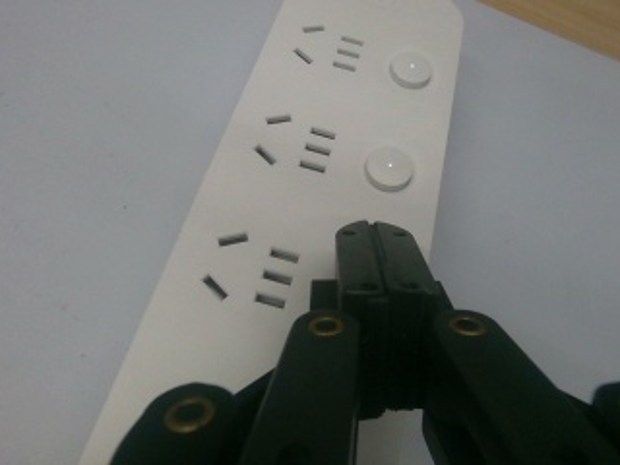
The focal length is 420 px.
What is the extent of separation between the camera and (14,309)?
128 mm

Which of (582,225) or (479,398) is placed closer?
(479,398)

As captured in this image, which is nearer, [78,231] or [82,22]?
[78,231]

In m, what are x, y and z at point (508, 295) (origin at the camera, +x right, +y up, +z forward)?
(0.070, -0.022, 0.146)

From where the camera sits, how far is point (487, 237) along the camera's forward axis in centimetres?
15.4

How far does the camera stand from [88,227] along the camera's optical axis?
5.52 inches

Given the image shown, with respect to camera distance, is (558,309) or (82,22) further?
(82,22)

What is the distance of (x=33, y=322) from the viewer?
0.416 feet

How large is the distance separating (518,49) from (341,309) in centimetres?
18.4

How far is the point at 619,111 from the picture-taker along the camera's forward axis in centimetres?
18.7

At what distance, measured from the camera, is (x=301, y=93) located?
0.441ft

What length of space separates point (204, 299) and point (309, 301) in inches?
1.17

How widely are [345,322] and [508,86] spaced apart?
0.538 feet

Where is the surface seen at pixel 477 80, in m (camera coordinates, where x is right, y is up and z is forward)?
(0.075, 0.068, 0.186)

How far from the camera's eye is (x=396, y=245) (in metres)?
0.087

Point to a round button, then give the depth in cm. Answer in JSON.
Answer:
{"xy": [388, 167], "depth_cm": 12.5}

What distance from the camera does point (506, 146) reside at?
6.79 inches

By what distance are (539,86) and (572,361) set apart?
122 millimetres
